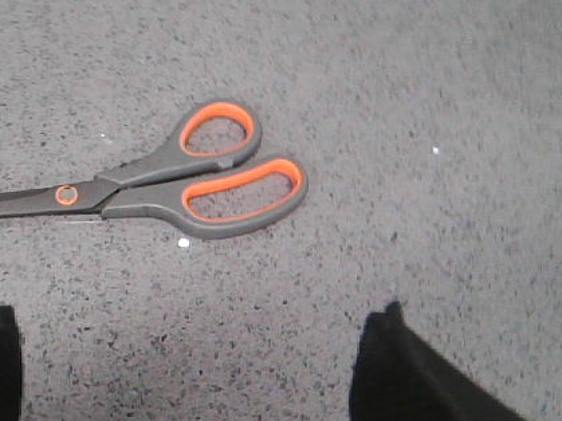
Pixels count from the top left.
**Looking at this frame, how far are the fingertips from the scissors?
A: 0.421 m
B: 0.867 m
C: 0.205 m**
C

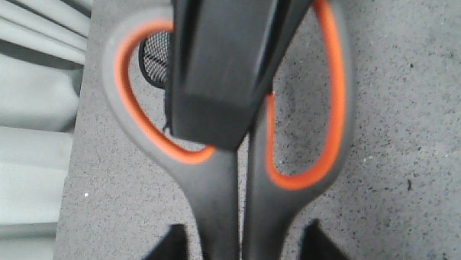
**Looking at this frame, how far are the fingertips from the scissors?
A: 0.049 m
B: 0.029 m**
B

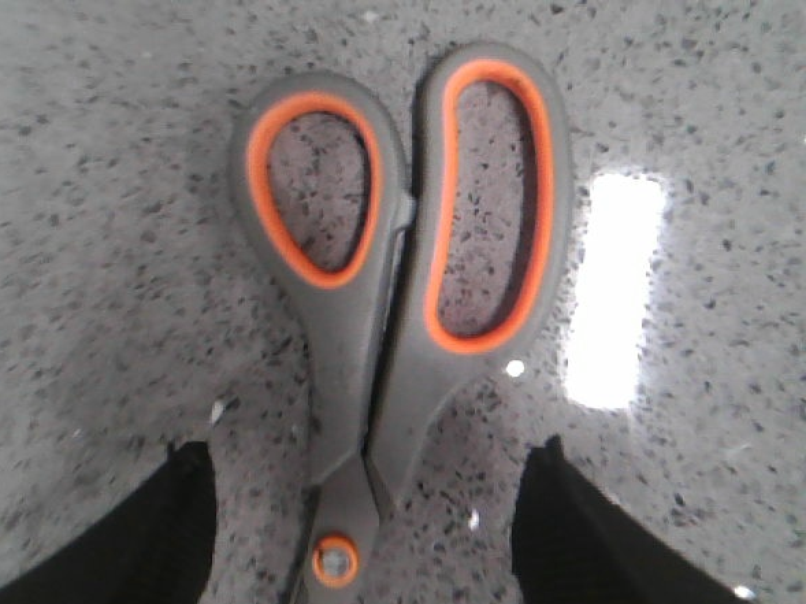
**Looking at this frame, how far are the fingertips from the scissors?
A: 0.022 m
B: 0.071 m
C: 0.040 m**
C

